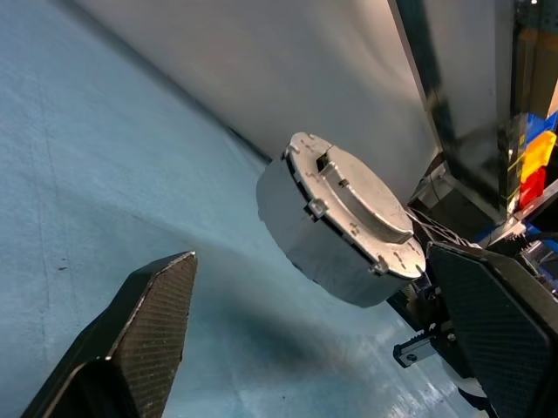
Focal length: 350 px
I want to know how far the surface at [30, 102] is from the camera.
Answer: About 0.195 m
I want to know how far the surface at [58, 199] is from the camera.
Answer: About 0.154 m
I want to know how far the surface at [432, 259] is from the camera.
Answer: About 0.105 m
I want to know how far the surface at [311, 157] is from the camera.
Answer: About 0.158 m
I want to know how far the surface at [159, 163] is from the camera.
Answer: About 0.281 m
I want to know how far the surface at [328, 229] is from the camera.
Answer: About 0.132 m
